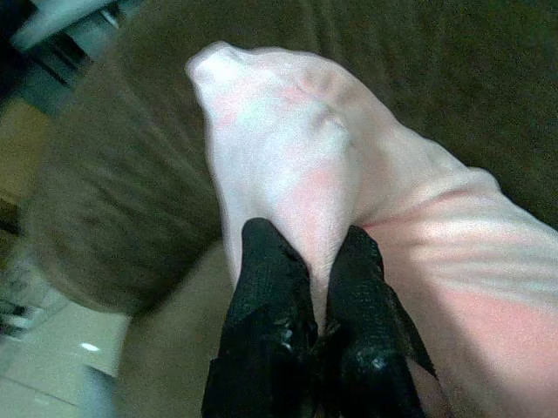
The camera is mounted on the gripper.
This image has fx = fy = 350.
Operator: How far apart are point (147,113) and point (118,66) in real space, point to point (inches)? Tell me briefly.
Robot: Straight-line distance, point (147,113) to point (118,66): 3.0 inches.
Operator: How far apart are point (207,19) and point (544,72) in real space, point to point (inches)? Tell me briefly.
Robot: Straight-line distance, point (207,19) to point (544,72): 14.2 inches.
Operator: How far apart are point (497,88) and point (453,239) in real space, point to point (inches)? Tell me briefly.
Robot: Straight-line distance, point (497,88) to point (453,239): 9.6 inches.
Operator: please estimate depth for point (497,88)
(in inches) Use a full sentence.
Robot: Along the camera's viewing axis, point (497,88) is 11.4 inches out.
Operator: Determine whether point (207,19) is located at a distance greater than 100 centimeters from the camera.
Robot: No
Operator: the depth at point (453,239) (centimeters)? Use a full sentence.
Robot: The distance from the camera to point (453,239) is 11.1 centimeters.
